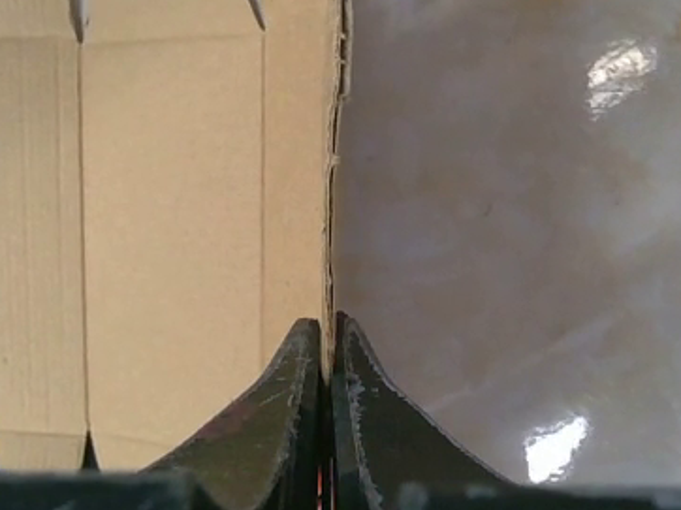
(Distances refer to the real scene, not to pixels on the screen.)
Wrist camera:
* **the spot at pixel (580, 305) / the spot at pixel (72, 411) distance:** 23.1 cm
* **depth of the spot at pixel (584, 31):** 23.2 cm
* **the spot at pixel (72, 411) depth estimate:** 34.1 cm
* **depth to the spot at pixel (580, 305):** 24.6 cm
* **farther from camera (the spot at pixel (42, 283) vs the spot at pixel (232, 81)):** The spot at pixel (42, 283)
